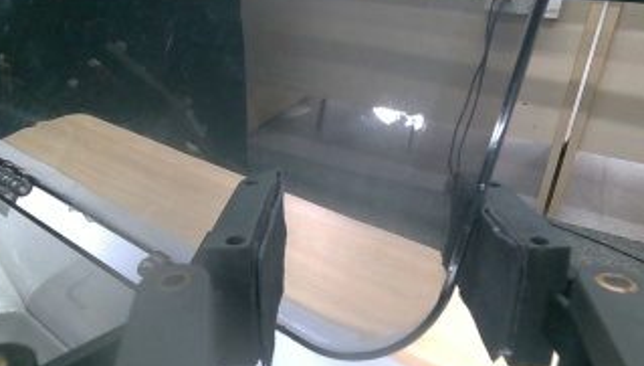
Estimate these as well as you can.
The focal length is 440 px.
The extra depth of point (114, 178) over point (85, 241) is 39 mm.
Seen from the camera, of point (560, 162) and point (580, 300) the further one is point (560, 162).
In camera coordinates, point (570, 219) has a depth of 1322 mm.
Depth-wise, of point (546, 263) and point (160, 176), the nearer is point (546, 263).
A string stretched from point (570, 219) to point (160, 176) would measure 1424 mm.
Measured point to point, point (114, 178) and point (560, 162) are 1301 mm apart.
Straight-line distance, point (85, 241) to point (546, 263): 124 mm.
